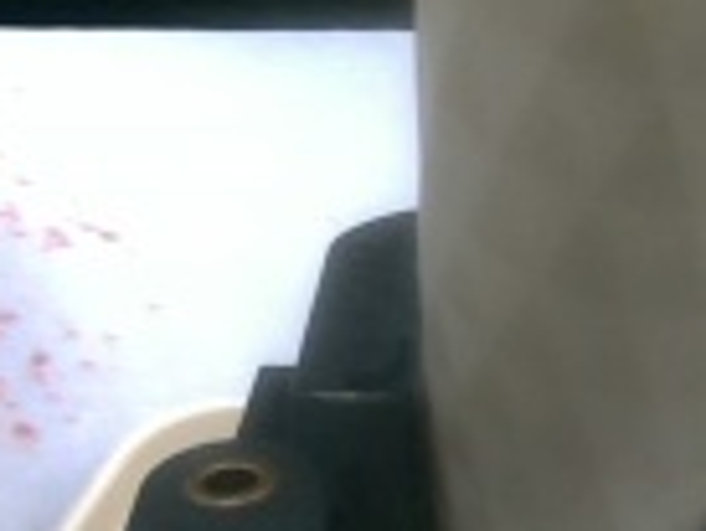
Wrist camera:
What's the distance from my viewpoint to the pale stick at [657, 126]? Report lengths in centimeters. Round it. Return JSON.
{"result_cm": 5}
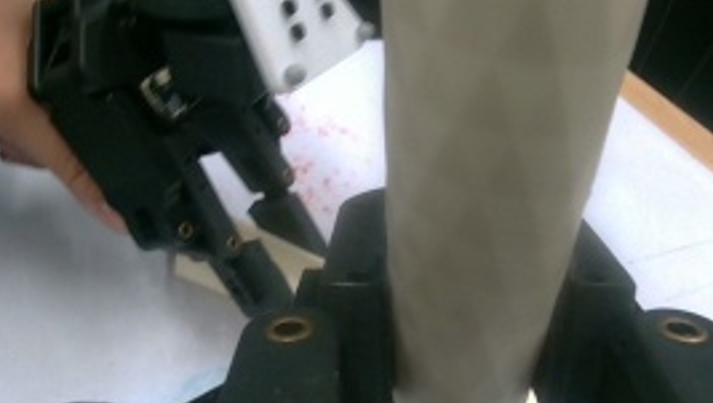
What's the distance from my viewpoint to the point at [327, 60]? Report lengths in centimeters. Round it. Return JSON.
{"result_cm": 18}
